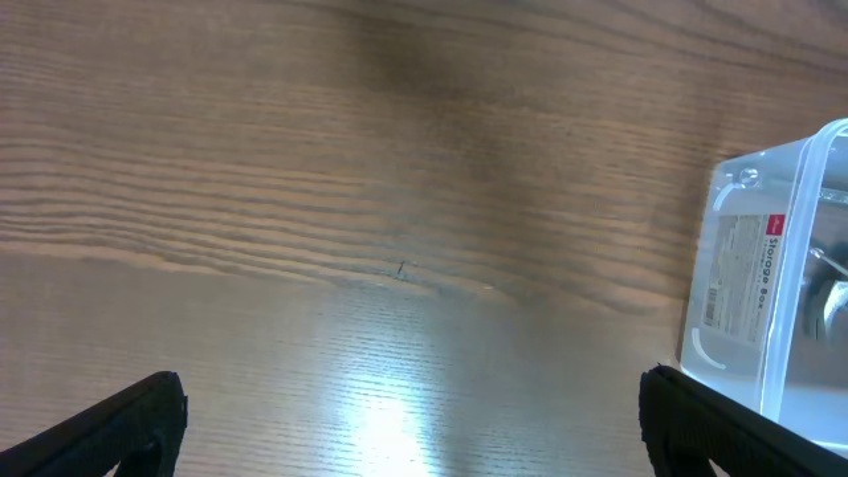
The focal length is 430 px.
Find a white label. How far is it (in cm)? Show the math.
Location: (749, 237)
Edge pixels: (732, 336), (754, 215)
Size in pixels = √((754 − 732)² + (336 − 215)²) = 123 px
Real size ≈ 7.8 cm
Depth = focal length × real size / size in pixels = 430 × 7.8 / 123 = 27.3 cm
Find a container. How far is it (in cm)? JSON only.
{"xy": [763, 353], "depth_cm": 23.8}
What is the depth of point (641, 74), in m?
0.317
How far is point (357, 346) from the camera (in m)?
0.319
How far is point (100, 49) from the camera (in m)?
0.303
